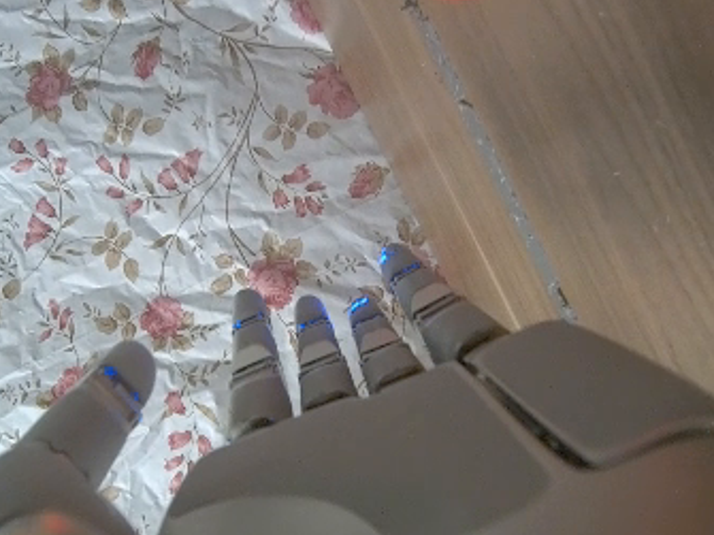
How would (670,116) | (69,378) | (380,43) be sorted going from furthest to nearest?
(69,378) → (380,43) → (670,116)

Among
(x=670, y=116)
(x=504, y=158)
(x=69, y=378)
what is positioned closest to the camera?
(x=670, y=116)

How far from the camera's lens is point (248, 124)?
0.518 m

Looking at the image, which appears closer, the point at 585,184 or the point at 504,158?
the point at 585,184

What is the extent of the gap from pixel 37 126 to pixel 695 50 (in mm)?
588

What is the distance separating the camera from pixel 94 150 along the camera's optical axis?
50.6cm

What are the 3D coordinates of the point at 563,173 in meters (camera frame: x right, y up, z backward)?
(0.085, 0.036, -0.212)

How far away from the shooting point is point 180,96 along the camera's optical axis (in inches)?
20.29

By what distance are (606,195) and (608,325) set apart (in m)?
0.072

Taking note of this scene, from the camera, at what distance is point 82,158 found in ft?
1.658

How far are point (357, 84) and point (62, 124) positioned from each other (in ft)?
1.073

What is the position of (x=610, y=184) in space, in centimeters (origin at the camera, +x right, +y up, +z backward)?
(9.1, 2.7, -18.5)

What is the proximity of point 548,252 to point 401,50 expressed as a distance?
6.21 inches

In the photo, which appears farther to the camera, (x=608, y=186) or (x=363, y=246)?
(x=363, y=246)

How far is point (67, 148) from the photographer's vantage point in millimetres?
505

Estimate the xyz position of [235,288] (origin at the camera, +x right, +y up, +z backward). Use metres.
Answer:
(-0.132, -0.021, -0.499)

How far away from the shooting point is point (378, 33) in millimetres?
351

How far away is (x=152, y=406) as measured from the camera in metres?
0.475

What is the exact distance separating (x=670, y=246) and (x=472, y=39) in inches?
4.71

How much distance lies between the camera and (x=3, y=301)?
1.627ft

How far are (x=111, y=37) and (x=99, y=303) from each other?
0.277 meters

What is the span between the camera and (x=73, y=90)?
51.3 centimetres

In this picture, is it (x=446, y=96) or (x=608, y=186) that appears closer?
(x=608, y=186)
